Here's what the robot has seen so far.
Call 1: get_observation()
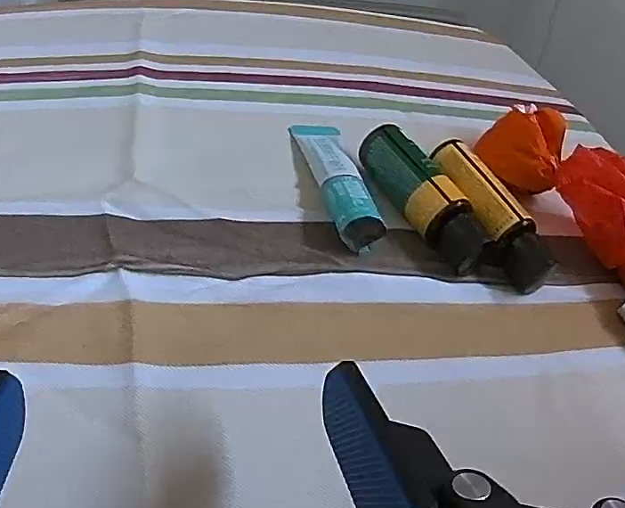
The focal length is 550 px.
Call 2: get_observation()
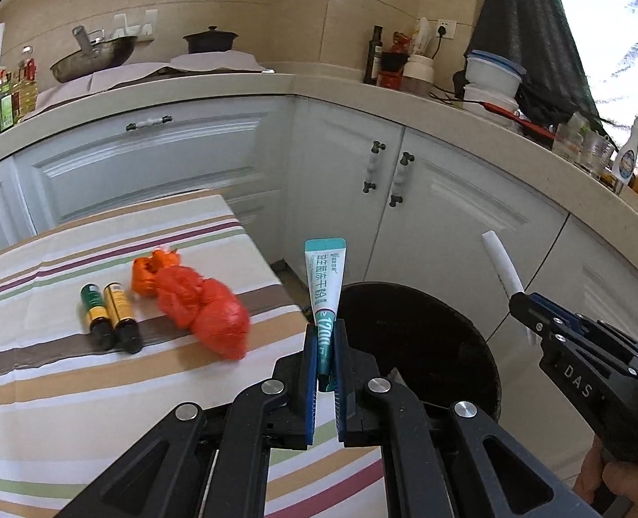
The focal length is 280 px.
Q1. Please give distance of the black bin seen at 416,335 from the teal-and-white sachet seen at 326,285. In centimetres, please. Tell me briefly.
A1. Straight line: 32 cm.

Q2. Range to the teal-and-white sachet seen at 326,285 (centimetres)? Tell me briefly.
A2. Roughly 14 cm from the viewpoint.

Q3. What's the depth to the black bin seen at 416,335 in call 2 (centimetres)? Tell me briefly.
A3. It's 40 cm away.

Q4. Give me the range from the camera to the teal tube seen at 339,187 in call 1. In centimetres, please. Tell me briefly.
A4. Roughly 21 cm from the viewpoint.

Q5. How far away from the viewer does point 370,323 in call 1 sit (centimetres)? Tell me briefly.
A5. It's 18 cm away.

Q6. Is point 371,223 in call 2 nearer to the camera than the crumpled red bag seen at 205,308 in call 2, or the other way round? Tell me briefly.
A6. I'd say the crumpled red bag seen at 205,308 in call 2.

